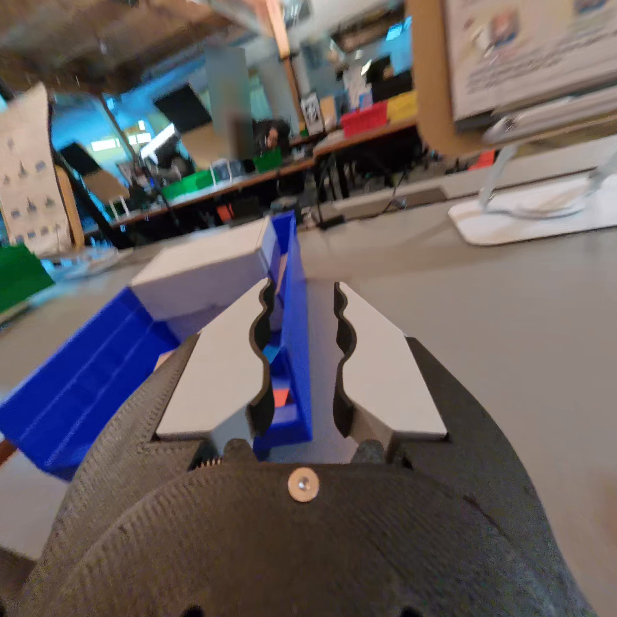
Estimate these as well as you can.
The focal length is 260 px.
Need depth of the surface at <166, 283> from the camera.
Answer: 282 millimeters.
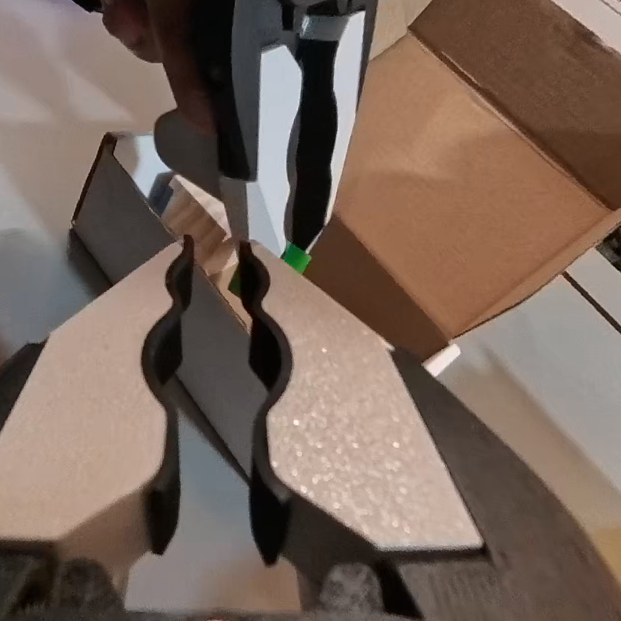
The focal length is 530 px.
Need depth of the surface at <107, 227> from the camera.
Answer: 218 millimeters.
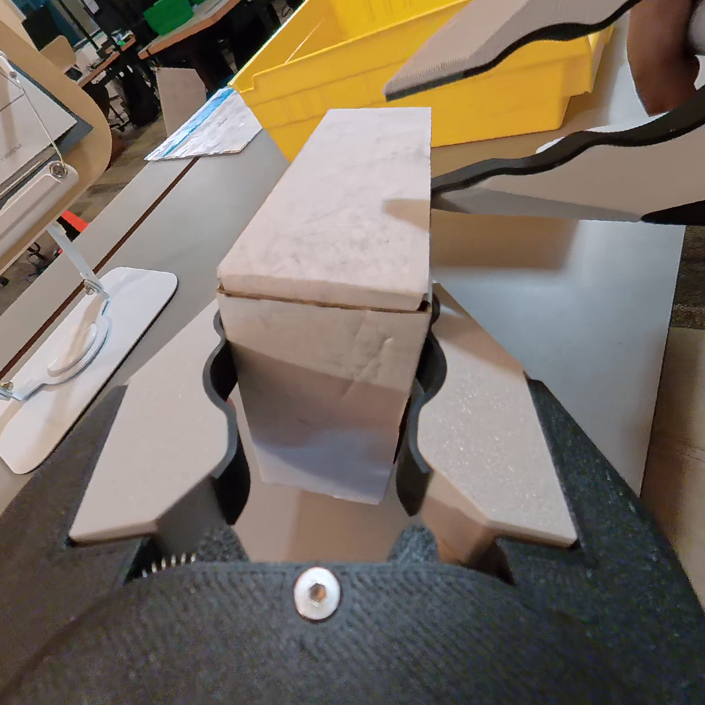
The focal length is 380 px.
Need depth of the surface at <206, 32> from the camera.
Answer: 2032 millimeters.
